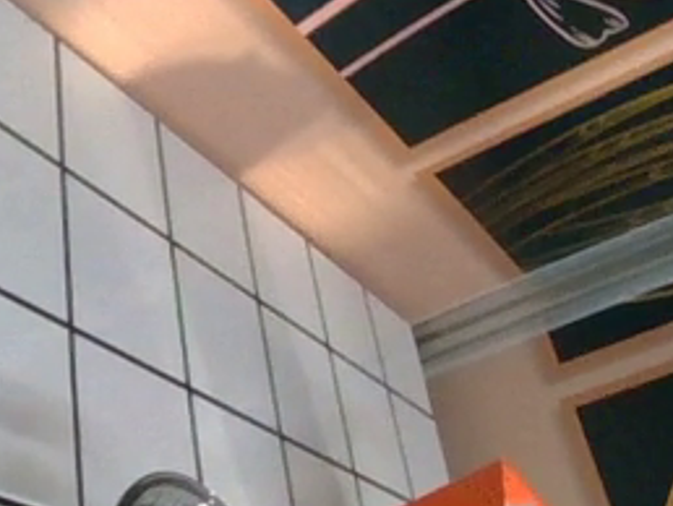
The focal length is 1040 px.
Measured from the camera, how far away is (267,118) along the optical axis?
71.1cm

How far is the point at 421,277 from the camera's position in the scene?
94.3cm

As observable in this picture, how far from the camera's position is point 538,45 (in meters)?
0.712

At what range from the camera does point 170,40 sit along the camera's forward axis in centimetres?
63.0

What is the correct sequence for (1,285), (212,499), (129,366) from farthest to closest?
(129,366) → (1,285) → (212,499)

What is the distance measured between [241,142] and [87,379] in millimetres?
280

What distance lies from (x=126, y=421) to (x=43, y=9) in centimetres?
24.8

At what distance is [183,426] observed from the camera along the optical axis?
55.2cm

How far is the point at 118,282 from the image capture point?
0.549 meters

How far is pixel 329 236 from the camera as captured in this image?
852mm

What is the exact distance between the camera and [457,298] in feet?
3.253

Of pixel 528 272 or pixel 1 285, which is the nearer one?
pixel 1 285

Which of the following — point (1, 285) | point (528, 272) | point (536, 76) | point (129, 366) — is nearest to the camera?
point (1, 285)

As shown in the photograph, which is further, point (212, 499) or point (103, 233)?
point (103, 233)

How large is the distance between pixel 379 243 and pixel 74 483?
47.0cm

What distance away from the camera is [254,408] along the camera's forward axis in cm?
63.4

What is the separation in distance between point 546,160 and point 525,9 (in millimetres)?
177

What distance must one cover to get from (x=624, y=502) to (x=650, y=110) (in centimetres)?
33.0

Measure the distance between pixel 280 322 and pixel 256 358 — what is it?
0.210ft

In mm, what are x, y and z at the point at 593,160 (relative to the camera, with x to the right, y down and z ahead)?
(199, -73, 843)

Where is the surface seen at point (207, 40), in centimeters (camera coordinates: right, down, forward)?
(-8.1, -13.2, 63.8)

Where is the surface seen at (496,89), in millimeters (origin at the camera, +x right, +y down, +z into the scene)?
(110, -114, 743)
